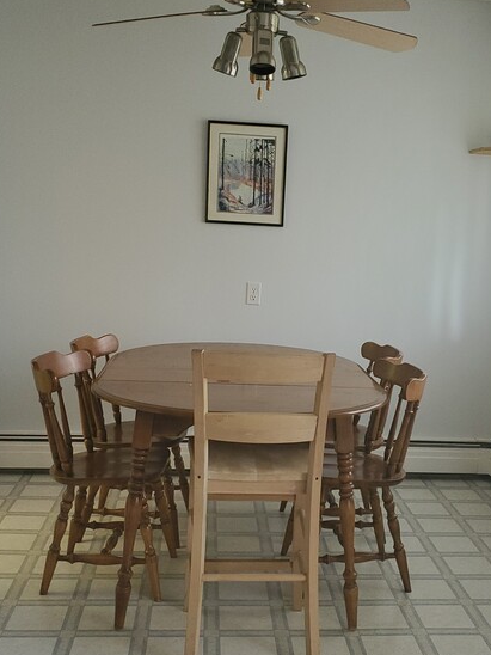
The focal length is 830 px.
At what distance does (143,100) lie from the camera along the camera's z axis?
4.17 m

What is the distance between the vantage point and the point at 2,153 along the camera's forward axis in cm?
416

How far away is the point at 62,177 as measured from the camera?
13.8 ft

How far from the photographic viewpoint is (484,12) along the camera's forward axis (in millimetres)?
4211

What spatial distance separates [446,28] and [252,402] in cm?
248

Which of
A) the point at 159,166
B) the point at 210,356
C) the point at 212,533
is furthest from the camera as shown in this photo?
the point at 159,166

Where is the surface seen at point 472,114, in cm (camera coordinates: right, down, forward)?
(117, -110, 427)

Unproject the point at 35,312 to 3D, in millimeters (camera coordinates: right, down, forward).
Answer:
(-1065, -74, 4260)

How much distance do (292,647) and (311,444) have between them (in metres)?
0.70

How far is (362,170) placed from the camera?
427cm

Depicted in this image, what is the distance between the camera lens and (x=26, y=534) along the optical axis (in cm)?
353

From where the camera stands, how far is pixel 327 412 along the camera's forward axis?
2.49 meters

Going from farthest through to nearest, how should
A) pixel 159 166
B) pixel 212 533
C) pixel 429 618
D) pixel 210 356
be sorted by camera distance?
pixel 159 166
pixel 212 533
pixel 429 618
pixel 210 356

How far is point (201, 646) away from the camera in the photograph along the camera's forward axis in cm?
264

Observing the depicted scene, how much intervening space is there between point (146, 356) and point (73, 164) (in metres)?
1.25

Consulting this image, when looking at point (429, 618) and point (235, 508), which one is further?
point (235, 508)

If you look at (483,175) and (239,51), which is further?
(483,175)

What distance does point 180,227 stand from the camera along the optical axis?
425 centimetres

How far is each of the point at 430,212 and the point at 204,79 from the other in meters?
1.33

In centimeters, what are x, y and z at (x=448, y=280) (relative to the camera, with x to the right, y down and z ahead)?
(108, -25, 435)

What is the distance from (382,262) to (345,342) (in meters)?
0.46

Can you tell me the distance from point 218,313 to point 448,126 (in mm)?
1536

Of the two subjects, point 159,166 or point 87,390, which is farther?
point 159,166
